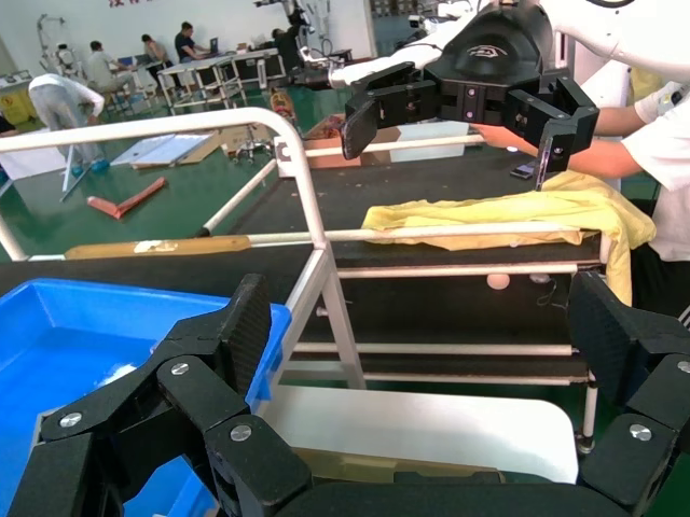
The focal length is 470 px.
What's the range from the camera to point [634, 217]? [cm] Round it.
105 cm.
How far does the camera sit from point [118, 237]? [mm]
3839 mm.
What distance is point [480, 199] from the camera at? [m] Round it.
1.40 m.
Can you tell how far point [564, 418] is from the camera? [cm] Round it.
70 cm.
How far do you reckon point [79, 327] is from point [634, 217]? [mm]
1133 mm.
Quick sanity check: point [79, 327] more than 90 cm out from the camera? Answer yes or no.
No.
